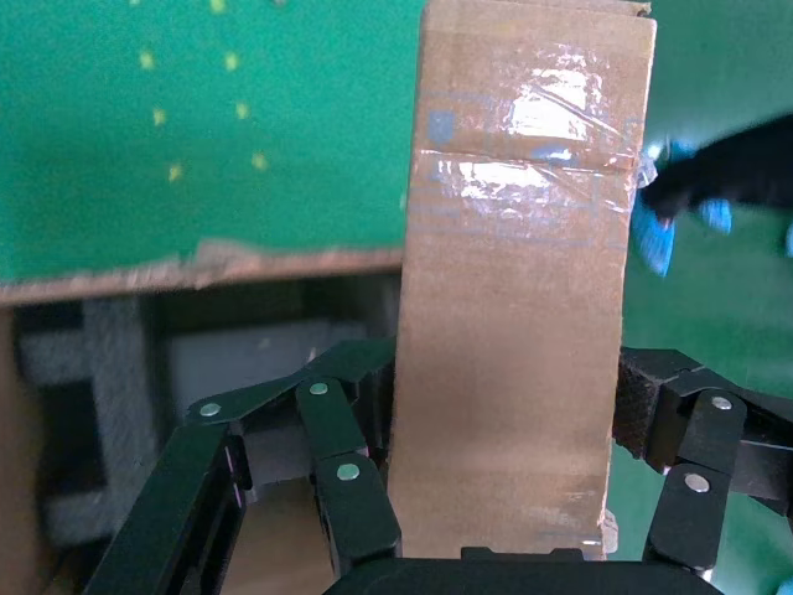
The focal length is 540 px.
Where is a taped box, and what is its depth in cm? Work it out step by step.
Location: (517, 274)
Endpoints: (403, 269), (623, 287)
Apparent size = √((623 - 403)² + (287 - 269)²) = 221 px
Actual size ≈ 5.0 cm
Distance from the camera = focal length · actual size / apparent size = 540 · 5.0 / 221 = 12.2 cm
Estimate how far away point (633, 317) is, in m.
1.505
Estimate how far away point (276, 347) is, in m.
0.554
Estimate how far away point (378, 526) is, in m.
0.077
